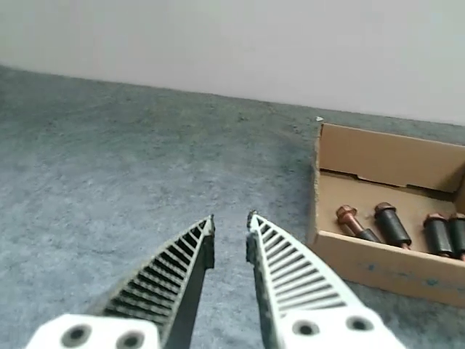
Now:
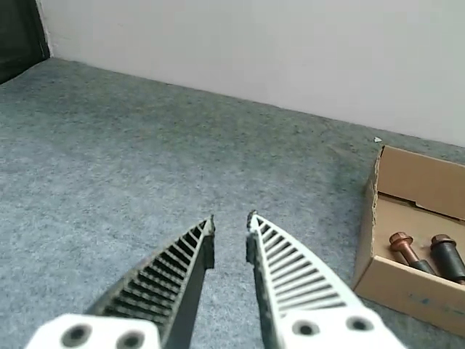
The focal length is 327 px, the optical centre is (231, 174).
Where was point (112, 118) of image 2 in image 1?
[46, 122]
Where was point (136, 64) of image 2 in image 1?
[68, 63]
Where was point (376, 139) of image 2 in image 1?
[318, 118]
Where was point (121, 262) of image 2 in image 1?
[67, 272]
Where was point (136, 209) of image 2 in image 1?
[80, 215]
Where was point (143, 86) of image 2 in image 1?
[78, 86]
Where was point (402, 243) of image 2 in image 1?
[347, 215]
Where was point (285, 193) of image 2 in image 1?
[234, 180]
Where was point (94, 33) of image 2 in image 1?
[17, 34]
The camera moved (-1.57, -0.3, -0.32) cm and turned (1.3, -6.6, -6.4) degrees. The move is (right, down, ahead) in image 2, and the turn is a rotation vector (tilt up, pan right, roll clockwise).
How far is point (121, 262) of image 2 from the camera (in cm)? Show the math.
Same point in image 1: (67, 272)
Lens distortion: small
Corrected for the turn = (67, 272) rotated by (-1.3, 6.6, 6.4) degrees = (101, 259)
Shift in x = 101 - 121 = -20 px
Pixels from centre = 101 - 231 = -130 px
Depth = (focal length * move right - pixels from centre * move ahead) / shift = (327 * (-1.57) - (-130) * (-0.32)) / (-20) = (-513.39 - 41.6) / (-20) = -554.99 / (-20) = 27.7 cm
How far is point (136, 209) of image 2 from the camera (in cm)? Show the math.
Same point in image 1: (80, 215)
Lens distortion: small
Corrected for the turn = (80, 215) rotated by (-1.3, 6.6, 6.4) degrees = (119, 206)
Shift in x = 119 - 136 = -17 px
Pixels from centre = 119 - 231 = -112 px
Depth = (focal length * move right - pixels from centre * move ahead) / shift = (327 * (-1.57) - (-112) * (-0.32)) / (-17) = (-513.39 - 35.84) / (-17) = -549.23 / (-17) = 32.3 cm
